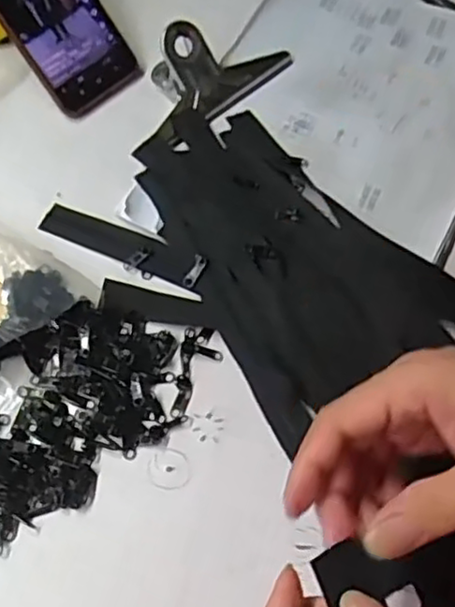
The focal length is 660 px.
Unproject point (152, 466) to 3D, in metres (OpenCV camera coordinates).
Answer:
(-0.047, 0.101, 0.395)

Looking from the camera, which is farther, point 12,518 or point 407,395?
point 12,518

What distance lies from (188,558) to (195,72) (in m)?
0.349

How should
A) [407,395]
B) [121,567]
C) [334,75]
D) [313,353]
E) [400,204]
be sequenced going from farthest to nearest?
[334,75]
[400,204]
[313,353]
[121,567]
[407,395]

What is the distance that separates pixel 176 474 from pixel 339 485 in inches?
4.81

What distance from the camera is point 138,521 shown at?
379 mm

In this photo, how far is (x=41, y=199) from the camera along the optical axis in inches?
19.26

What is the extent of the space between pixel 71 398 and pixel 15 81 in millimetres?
266

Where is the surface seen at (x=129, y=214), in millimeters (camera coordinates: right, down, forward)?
(-72, -63, 476)

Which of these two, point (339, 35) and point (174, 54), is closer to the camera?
point (174, 54)

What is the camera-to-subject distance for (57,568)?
36.1 cm

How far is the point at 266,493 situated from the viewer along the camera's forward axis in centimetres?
39.2

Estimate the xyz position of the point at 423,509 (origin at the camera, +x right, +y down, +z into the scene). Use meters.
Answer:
(0.078, 0.085, 0.275)

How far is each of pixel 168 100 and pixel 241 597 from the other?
0.371 meters

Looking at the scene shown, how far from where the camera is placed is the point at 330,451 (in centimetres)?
29.5

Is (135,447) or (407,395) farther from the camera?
(135,447)

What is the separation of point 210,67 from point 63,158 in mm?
130

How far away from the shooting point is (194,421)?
412 mm

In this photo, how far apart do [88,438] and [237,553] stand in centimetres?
11.3

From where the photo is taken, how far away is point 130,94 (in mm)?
535

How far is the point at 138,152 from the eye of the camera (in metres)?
0.491

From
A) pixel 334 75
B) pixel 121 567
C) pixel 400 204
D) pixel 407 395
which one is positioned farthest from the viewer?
pixel 334 75

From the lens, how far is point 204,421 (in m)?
0.413
